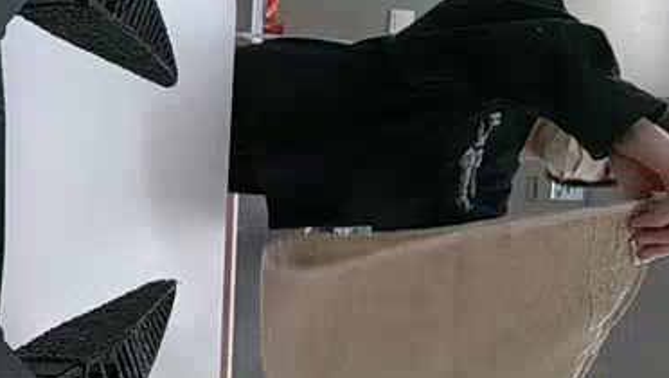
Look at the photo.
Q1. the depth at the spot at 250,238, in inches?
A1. 143.7 inches.

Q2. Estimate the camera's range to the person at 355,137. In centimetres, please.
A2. 63.9 centimetres.

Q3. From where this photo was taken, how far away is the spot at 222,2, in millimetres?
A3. 562 millimetres.

